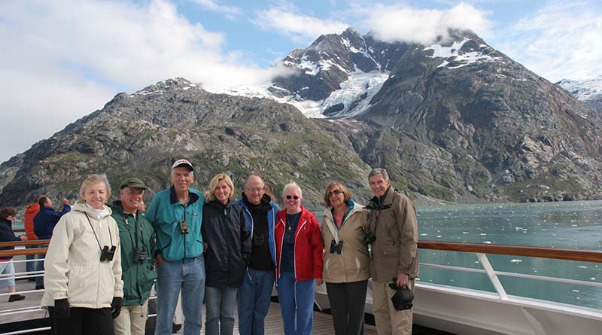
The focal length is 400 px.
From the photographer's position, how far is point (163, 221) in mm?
4172

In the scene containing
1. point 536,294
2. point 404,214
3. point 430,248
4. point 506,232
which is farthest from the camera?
point 506,232

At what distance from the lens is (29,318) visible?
19.8 feet

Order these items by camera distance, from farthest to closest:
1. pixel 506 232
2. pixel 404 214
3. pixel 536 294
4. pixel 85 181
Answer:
pixel 506 232
pixel 536 294
pixel 404 214
pixel 85 181

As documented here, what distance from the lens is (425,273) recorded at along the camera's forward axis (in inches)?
1169

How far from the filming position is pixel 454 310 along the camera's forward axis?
16.3 feet

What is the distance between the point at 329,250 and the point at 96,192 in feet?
8.08

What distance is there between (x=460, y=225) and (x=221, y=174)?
6882 centimetres

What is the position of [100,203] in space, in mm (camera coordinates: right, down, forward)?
(-1821, 328, 3621)

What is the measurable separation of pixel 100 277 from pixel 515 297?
4306mm

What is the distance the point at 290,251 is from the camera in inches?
178

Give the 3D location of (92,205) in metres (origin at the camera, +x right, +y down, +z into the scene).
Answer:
(-1.89, 0.34, 3.62)

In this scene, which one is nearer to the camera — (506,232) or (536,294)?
(536,294)

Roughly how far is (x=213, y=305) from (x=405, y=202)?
237cm

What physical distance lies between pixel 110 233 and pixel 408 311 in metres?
3.19

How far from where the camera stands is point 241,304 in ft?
14.5

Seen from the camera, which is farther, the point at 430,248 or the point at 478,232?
the point at 478,232

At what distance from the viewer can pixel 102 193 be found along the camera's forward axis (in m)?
3.64

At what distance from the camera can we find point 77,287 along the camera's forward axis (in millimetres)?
3346

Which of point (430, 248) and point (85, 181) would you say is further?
point (430, 248)

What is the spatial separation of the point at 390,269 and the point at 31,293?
26.3 feet

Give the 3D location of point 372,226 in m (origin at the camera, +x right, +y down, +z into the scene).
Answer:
(0.81, 0.67, 4.52)

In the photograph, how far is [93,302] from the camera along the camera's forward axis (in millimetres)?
3396
